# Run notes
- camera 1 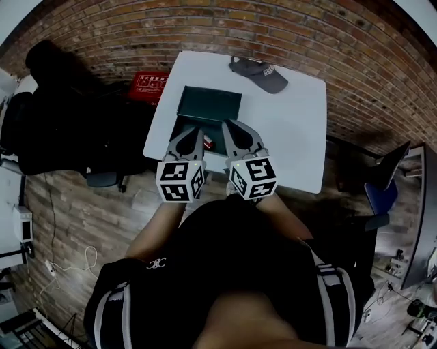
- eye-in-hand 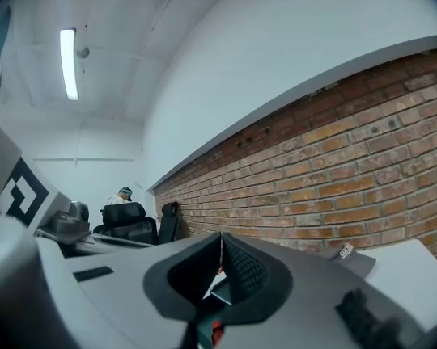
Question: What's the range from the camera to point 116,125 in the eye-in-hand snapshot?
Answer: 2.251 m

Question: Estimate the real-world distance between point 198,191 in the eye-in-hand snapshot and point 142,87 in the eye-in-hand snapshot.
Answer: 2.215 m

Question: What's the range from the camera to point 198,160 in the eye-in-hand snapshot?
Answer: 1.074 m

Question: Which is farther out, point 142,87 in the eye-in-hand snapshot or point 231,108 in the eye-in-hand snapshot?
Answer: point 142,87 in the eye-in-hand snapshot

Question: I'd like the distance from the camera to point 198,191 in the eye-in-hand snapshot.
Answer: 1.083 m

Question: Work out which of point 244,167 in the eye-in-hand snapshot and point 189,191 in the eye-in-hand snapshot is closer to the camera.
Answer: point 244,167 in the eye-in-hand snapshot

